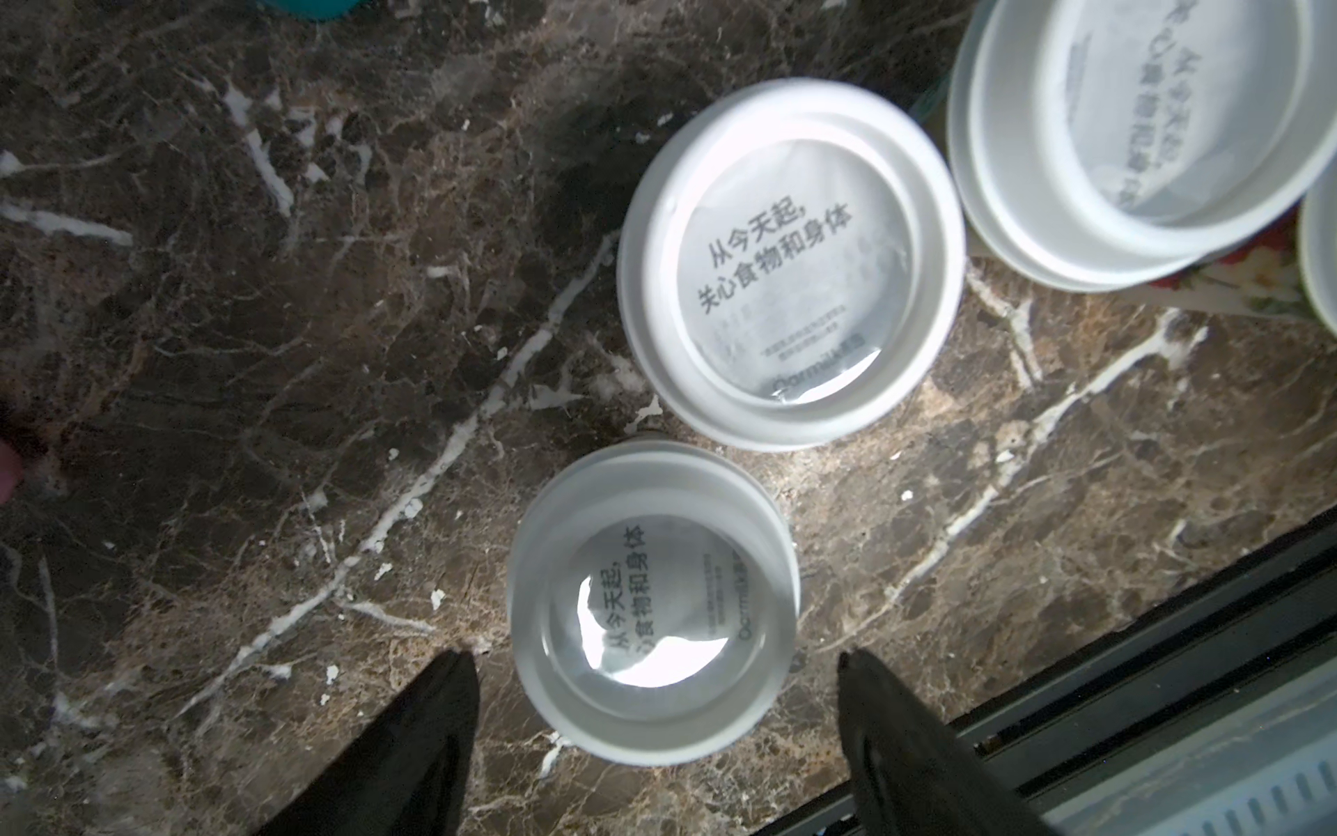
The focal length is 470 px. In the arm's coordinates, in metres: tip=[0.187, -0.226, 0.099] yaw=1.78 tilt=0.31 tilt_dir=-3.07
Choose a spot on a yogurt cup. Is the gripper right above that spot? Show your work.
Yogurt cup: pixel (652, 567)
Spot straight below the gripper: (654, 618)
Gap right in the image ≈ 0.000 m
Gap up in the image ≈ 0.012 m
Image right, in the arm's axes = (cos(yaw), sin(yaw)) = (cos(1.78), sin(1.78)) = (-0.208, 0.978)
Image up, in the arm's axes = (-sin(yaw), cos(yaw)) = (-0.978, -0.208)
Move = gap right × image right + gap up × image up = 0.000 × (-0.208, 0.978) + 0.012 × (-0.978, -0.208) = (-0.012, -0.002) m
Target = tip + move = (0.187, -0.226) + (-0.012, -0.002) = (0.175, -0.228) m
Length of the move = √((-0.012)² + (-0.002)²) = 0.012 m
Lined up (within 0.02 m)? 0.012 < 0.02, so yes
